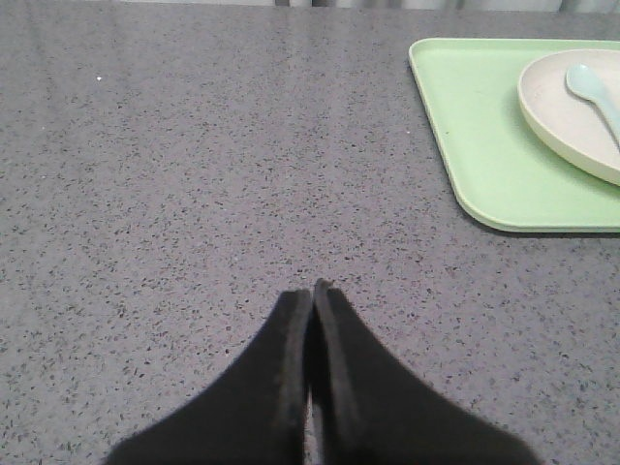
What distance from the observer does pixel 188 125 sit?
1.304 feet

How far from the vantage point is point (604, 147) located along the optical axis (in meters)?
0.385

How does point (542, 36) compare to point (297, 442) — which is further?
point (542, 36)

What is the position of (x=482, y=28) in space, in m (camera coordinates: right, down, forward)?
(0.197, -0.209, 0.547)

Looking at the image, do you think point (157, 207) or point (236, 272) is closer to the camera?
point (236, 272)

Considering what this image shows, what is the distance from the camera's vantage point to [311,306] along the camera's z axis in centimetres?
11.1

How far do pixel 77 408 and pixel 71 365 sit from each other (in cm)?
2.4

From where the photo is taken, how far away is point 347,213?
12.92 inches

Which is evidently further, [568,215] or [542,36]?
[542,36]

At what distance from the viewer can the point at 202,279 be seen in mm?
285

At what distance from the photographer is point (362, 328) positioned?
9.6 centimetres

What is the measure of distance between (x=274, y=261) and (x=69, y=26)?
1.317ft

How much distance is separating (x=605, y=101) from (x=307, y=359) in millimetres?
440

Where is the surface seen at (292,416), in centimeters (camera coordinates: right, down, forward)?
(-0.3, 2.9, 6.8)

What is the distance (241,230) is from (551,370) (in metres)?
0.197

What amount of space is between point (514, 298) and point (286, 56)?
32.6 cm

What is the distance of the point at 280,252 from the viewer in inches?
11.88

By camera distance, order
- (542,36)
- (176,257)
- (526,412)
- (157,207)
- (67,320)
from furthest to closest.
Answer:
(542,36) > (157,207) > (176,257) > (67,320) > (526,412)

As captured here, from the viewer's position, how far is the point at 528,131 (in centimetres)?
40.2

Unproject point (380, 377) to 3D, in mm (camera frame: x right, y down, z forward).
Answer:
(11, 27, 77)

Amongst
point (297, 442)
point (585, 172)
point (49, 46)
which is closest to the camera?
point (297, 442)

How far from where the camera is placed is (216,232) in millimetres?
312

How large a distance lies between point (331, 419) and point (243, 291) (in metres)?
0.209
